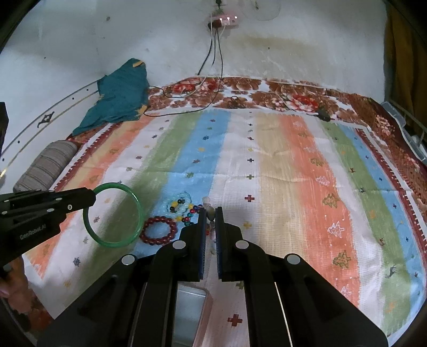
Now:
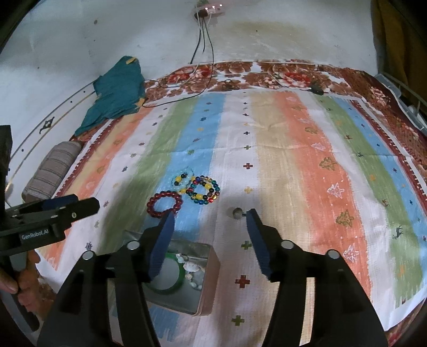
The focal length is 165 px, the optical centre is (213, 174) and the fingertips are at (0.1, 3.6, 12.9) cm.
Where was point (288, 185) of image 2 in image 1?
[289, 223]
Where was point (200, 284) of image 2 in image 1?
[196, 320]
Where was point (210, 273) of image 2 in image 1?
[206, 309]
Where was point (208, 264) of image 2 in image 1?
[206, 301]
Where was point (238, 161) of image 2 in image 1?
[239, 192]
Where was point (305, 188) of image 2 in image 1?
[306, 227]
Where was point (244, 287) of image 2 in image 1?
[235, 326]
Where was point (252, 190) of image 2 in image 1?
[251, 226]
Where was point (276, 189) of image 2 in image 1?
[276, 227]
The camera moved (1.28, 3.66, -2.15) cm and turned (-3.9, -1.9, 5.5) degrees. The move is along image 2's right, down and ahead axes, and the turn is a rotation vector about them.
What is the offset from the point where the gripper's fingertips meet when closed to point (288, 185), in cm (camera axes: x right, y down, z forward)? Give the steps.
In image 1: (289, 223)
Lens distortion: too large to triangulate
Depth ≈ 29.5 cm
Right of the camera ≈ 14.6 cm
Down from the camera ≈ 2.0 cm
From the fingertips = (right, down, depth) - fingertips = (14.6, 2.0, 29.5) - (0.1, 3.6, 12.9) = (14.5, -1.6, 16.6) cm
Would closing now pinch that exact spot? no
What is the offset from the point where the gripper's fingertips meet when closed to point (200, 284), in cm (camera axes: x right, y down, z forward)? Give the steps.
In image 1: (196, 320)
Lens distortion: too large to triangulate
Depth ≈ 20.0 cm
Right of the camera ≈ -1.9 cm
Down from the camera ≈ 15.9 cm
From the fingertips = (right, down, depth) - fingertips = (-1.9, 15.9, 20.0) - (0.1, 3.6, 12.9) = (-2.0, 12.3, 7.1) cm
Would closing now pinch that exact spot? no
